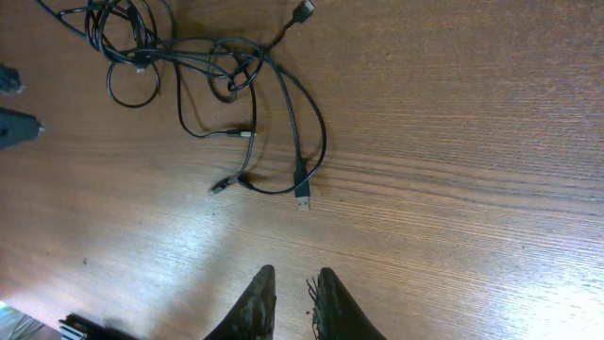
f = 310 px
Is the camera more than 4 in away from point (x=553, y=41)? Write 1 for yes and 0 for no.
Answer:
1
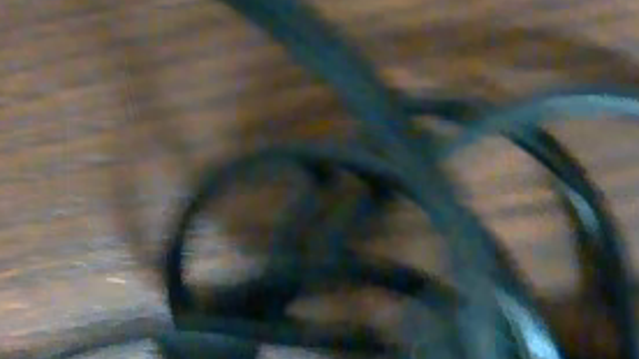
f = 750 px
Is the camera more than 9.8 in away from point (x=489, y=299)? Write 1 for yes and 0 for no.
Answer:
0
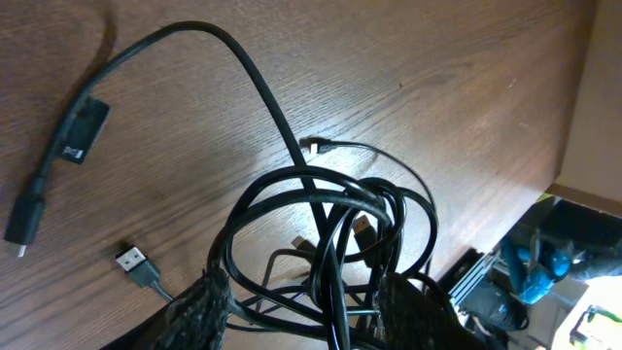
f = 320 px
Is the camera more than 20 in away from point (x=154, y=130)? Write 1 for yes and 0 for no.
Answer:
0
